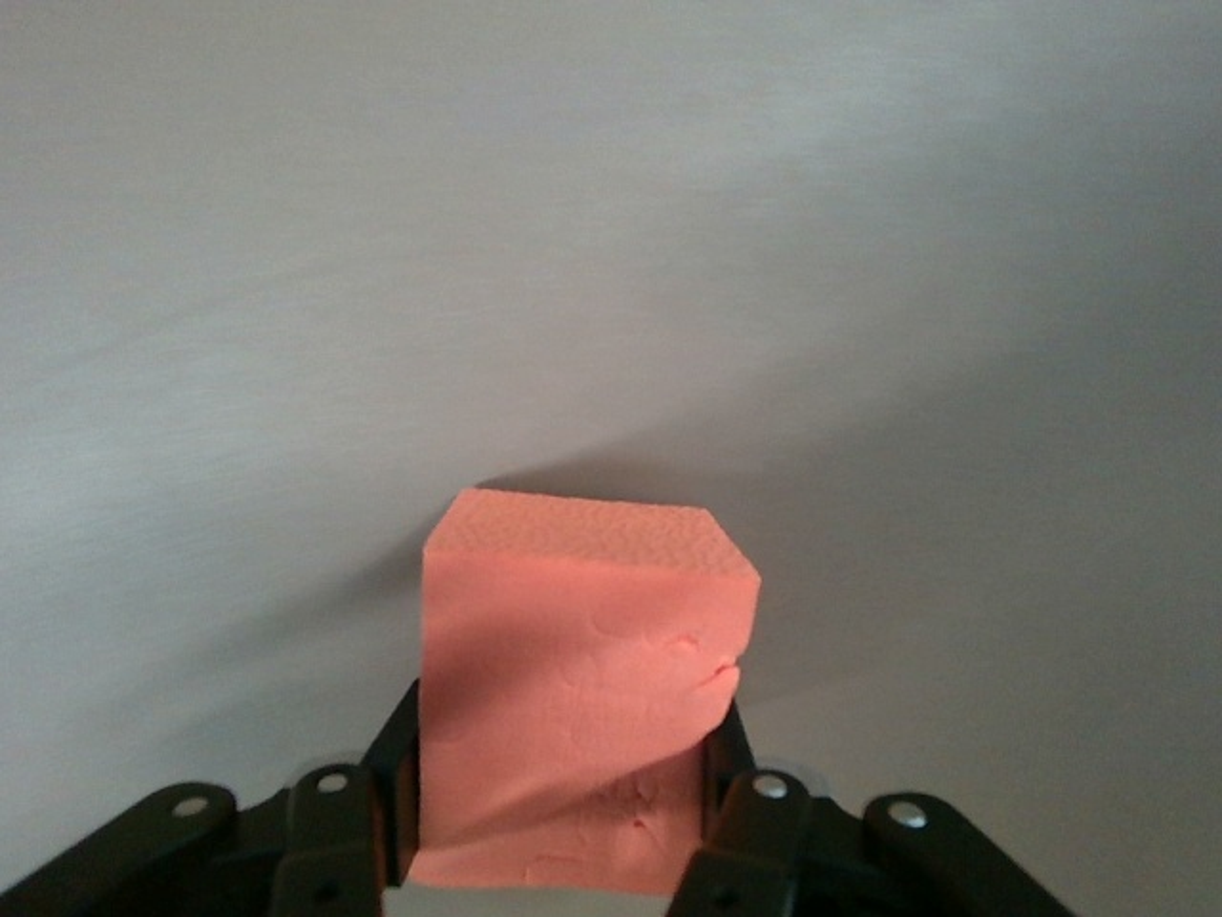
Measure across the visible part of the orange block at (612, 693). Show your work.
Actual size: about 5.5 cm
Edges: (421, 685), (730, 698)
Size in pixels = sqrt((730 - 421)^2 + (698 - 685)^2) = 309 px
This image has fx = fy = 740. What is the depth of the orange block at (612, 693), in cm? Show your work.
Depth = focal length * actual size / size in pixels = 740 * 5.5 / 309 = 13.2 cm
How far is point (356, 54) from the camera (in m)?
0.160
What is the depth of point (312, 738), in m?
0.189
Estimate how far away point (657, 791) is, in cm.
13.6
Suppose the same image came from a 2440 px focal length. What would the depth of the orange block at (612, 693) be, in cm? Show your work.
Depth = focal length * actual size / size in pixels = 2440 * 5.5 / 309 = 43.4 cm
